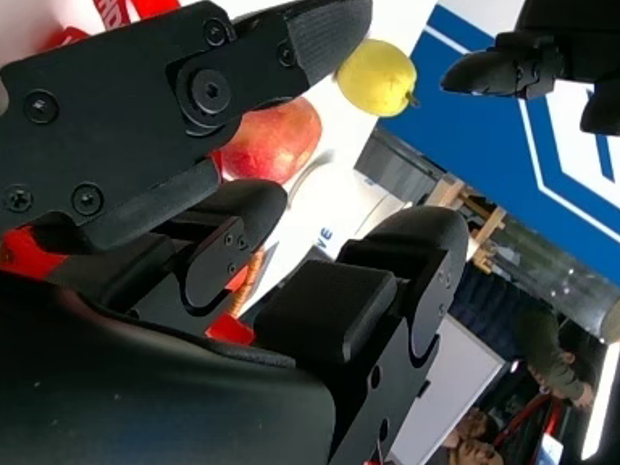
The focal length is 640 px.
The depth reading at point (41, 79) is 7.1 centimetres.
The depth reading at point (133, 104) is 7.9 centimetres.
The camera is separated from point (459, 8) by 114.8 centimetres.
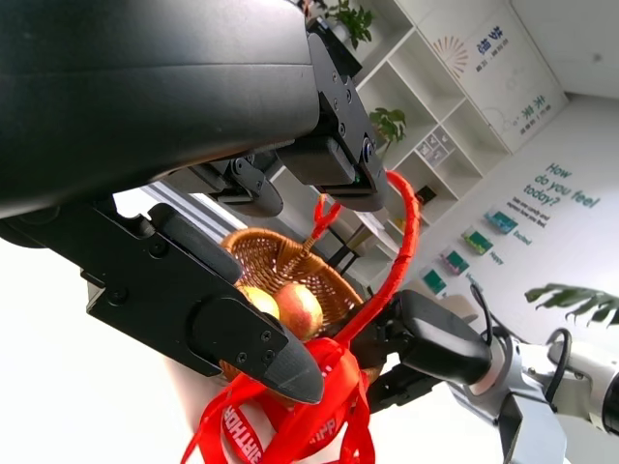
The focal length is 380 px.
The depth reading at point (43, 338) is 23.7 centimetres.
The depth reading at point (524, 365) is 32.7 centimetres.
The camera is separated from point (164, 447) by 23.9 centimetres.
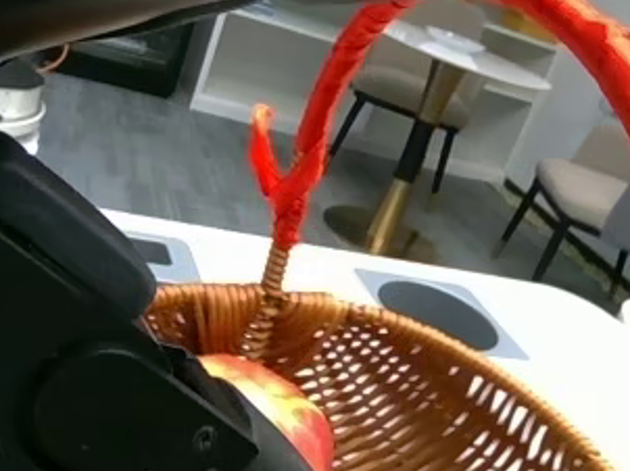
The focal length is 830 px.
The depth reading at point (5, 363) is 8.8 centimetres.
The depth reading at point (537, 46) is 381.3 centimetres.
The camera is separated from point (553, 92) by 388.2 centimetres.
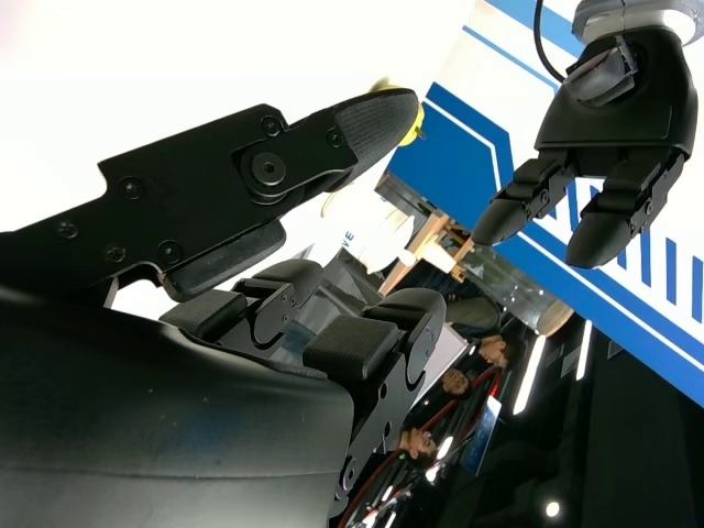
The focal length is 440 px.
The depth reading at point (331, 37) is 33.3 centimetres.
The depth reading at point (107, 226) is 6.9 centimetres.
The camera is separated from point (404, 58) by 48.0 centimetres.
